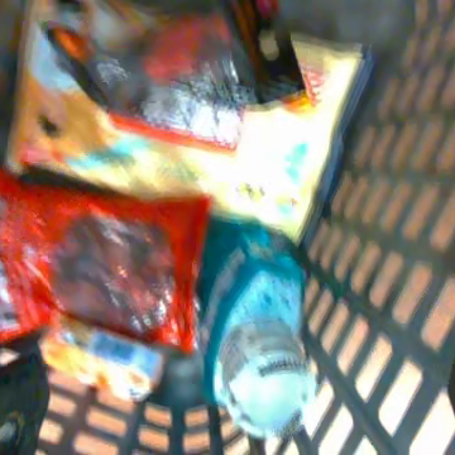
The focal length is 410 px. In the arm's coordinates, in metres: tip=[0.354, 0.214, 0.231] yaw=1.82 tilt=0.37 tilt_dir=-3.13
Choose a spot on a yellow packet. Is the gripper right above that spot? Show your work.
Yellow packet: pixel (269, 167)
Going straight down, the gripper lands at: (225, 250)
Gap right in the image ≈ 0.030 m
Gap up in the image ≈ 0.055 m
Image right, in the arm's axes = (cos(yaw), sin(yaw)) = (cos(1.82), sin(1.82)) = (-0.247, 0.969)
Image up, in the arm's axes = (-sin(yaw), cos(yaw)) = (-0.969, -0.247)
Move = gap right × image right + gap up × image up = 0.030 × (-0.247, 0.969) + 0.055 × (-0.969, -0.247) = (-0.061, 0.015) m
New position = tip + move = (0.354, 0.214) + (-0.061, 0.015) = (0.293, 0.229) m
Length of the move = √((-0.061)² + 0.015²) = 0.063 m
Lined up (within 0.02 m)? 0.063 ≥ 0.02, so no
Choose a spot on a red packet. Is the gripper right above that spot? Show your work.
Red packet: pixel (73, 273)
Going straight down, the gripper lands at: (225, 250)
Gap right in the image ≈ -0.097 m
Gap up in the image ≈ -0.013 m
Image right, in the arm's axes = (cos(yaw), sin(yaw)) = (cos(1.82), sin(1.82)) = (-0.247, 0.969)
Image up, in the arm's axes = (-sin(yaw), cos(yaw)) = (-0.969, -0.247)
Move = gap right × image right + gap up × image up = -0.097 × (-0.247, 0.969) + (-0.013) × (-0.969, -0.247) = (0.037, -0.091) m
New position = tip + move = (0.354, 0.214) + (0.037, -0.091) = (0.391, 0.123) m
Length of the move = √(0.037² + (-0.091)²) = 0.098 m
Lined up (within 0.02 m)? 0.098 ≥ 0.02, so no
